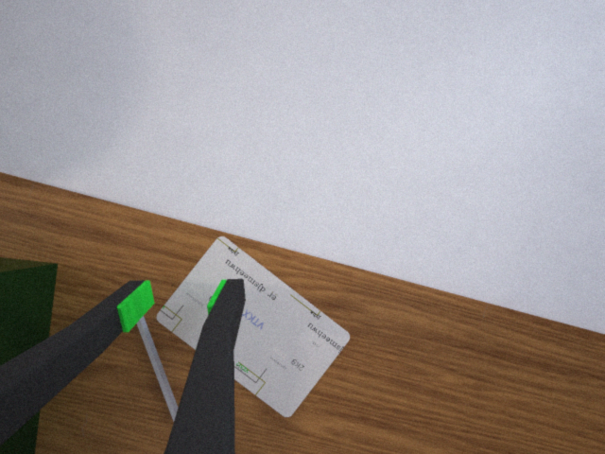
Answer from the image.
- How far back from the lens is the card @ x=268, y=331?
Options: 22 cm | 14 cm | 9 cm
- 14 cm
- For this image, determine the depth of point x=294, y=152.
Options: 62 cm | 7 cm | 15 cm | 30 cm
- 15 cm
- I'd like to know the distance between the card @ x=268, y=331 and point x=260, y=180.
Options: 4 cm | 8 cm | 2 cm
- 8 cm
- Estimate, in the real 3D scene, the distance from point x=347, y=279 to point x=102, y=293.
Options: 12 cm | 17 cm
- 12 cm
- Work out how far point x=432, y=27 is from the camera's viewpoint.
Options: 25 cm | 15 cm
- 15 cm
